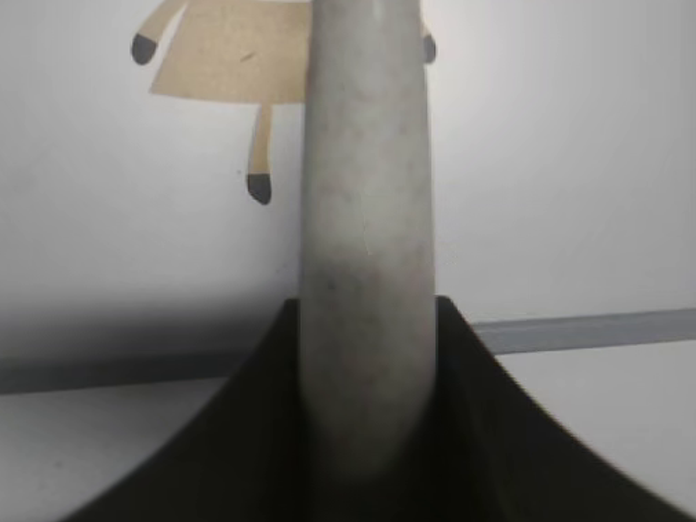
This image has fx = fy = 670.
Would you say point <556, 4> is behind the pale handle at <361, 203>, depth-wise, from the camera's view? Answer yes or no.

Yes

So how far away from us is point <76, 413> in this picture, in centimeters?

Approximately 15.7 centimeters

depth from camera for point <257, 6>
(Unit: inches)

Approximately 5.6 inches

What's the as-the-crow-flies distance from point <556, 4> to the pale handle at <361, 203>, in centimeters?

Approximately 9.2 centimeters

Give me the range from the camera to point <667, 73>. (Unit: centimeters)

Approximately 14.8 centimeters

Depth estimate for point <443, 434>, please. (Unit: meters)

Approximately 0.095 meters

